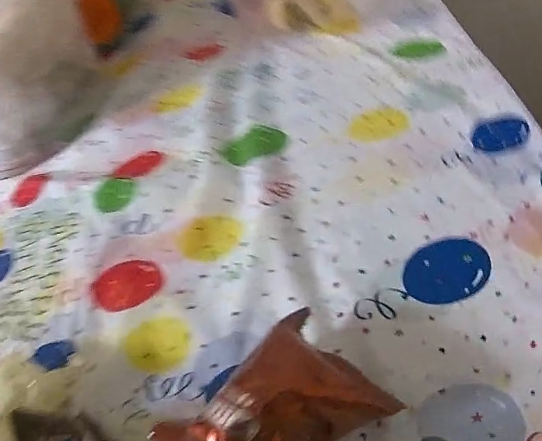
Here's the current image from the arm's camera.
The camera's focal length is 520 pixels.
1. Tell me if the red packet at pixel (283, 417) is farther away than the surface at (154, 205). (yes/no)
no
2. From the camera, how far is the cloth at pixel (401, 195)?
0.323 meters
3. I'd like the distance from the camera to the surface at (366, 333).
0.262 meters
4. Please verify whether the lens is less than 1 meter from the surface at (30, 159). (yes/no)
yes
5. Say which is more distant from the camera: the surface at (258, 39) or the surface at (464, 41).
the surface at (258, 39)
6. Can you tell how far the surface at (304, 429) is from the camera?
0.198 meters
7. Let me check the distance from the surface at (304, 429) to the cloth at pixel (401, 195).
0.174 meters
